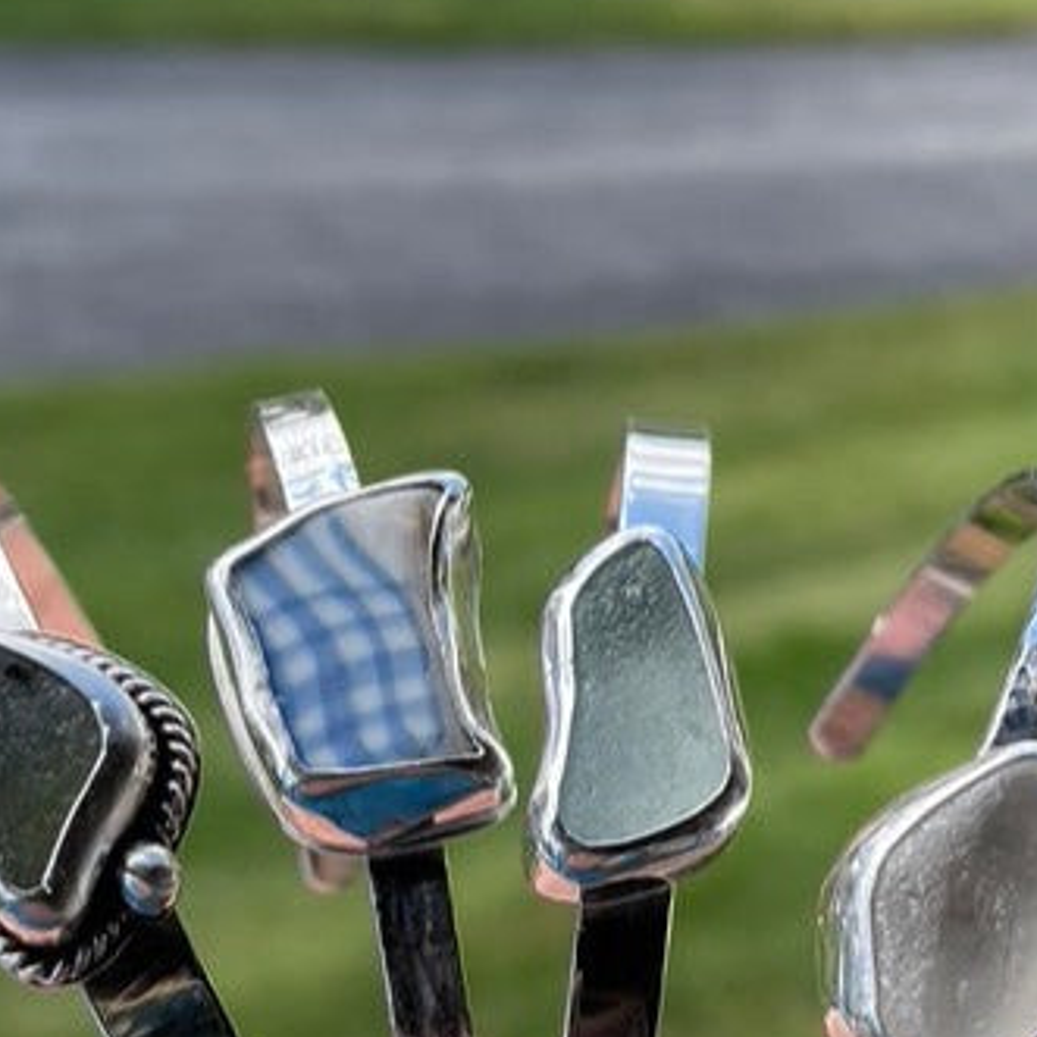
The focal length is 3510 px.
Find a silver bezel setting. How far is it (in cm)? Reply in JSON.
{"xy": [343, 791], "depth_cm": 24.1}
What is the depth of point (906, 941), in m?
0.25
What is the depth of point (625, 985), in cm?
25.0
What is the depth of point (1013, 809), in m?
0.25
